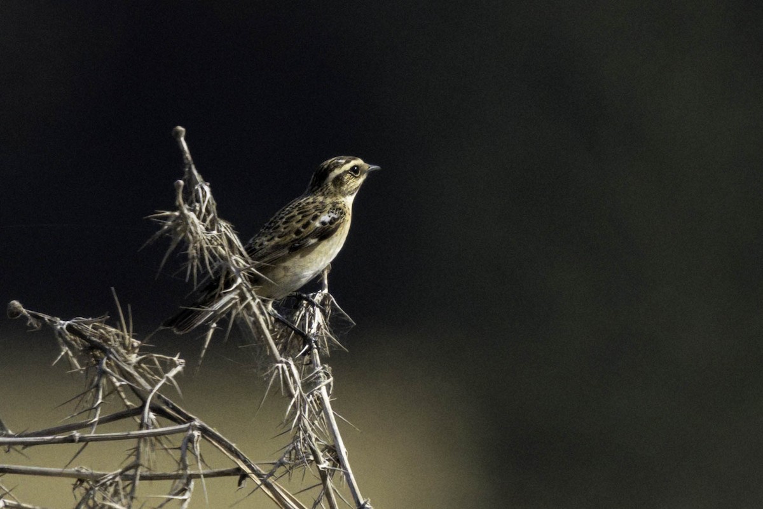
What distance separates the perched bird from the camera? 64.7 cm.
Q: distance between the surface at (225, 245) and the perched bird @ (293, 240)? 22.7 cm.
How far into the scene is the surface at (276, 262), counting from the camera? 63.5 cm.
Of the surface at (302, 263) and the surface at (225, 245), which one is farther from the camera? The surface at (302, 263).
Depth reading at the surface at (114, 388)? 41.0 cm.
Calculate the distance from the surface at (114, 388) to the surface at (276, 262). 23.0 cm.
